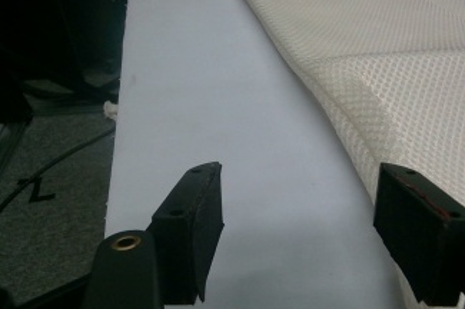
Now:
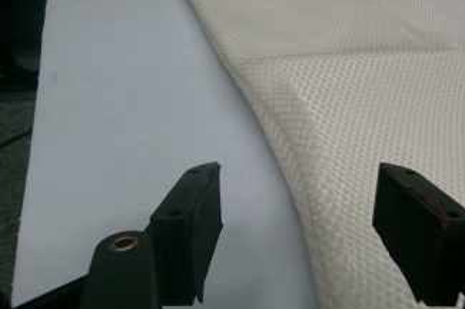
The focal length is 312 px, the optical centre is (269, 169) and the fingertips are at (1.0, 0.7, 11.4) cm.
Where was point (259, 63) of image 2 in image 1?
[330, 62]
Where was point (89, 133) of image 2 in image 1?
[165, 129]
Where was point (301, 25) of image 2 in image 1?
[366, 27]
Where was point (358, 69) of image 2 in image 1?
[432, 67]
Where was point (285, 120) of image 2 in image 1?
[359, 117]
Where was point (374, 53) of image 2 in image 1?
[448, 52]
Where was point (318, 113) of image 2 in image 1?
[392, 111]
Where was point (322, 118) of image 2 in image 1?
[396, 115]
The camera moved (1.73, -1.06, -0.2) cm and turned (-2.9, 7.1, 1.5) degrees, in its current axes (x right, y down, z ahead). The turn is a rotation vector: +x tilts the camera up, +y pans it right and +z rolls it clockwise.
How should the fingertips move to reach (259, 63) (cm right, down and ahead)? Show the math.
In image 1: (330, 62)
Lens distortion: small
Without the rotation = (330, 62) rotated by (2.9, -7.1, -1.5) degrees = (288, 45)
Disparity in x = 288 - 259 = 29 px
Pixels from centre = 288 - 269 = 19 px
Depth = (focal length * move right - pixels from centre * move ahead) / disparity = (312 * 1.73 - 19 * (-0.2)) / 29 = (539.76 - (-3.8)) / 29 = 543.56 / 29 = 18.7 cm
Right of the camera = (x - centre x) * depth / focal length = (259 - 269) * 18.7 / 312 = -0.6 cm
Down from the camera = (y - centre y) * depth / focal length = (63 - 169) * 18.7 / 312 = -6.4 cm
Offset = (right, down, depth) - fingertips = (-0.6, -6.4, 18.7) - (1.0, 0.7, 11.4) = (-1.6, -7.1, 7.3) cm
Is that point where the fingertips would close? no
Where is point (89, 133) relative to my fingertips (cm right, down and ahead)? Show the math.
In image 1: (165, 129)
Lens distortion: small
Without the rotation = (165, 129) rotated by (2.9, -7.1, -1.5) degrees = (118, 114)
Disparity in x = 118 - 89 = 29 px
Pixels from centre = 118 - 269 = -151 px
Depth = (focal length * move right - pixels from centre * move ahead) / disparity = (312 * 1.73 - (-151) * (-0.2)) / 29 = (539.76 - 30.2) / 29 = 509.56 / 29 = 17.6 cm
Right of the camera = (x - centre x) * depth / focal length = (89 - 269) * 17.6 / 312 = -10.2 cm
Down from the camera = (y - centre y) * depth / focal length = (133 - 169) * 17.6 / 312 = -2.0 cm
Offset = (right, down, depth) - fingertips = (-10.2, -2.0, 17.6) - (1.0, 0.7, 11.4) = (-11.2, -2.7, 6.2) cm
Is that point where the fingertips would close? no
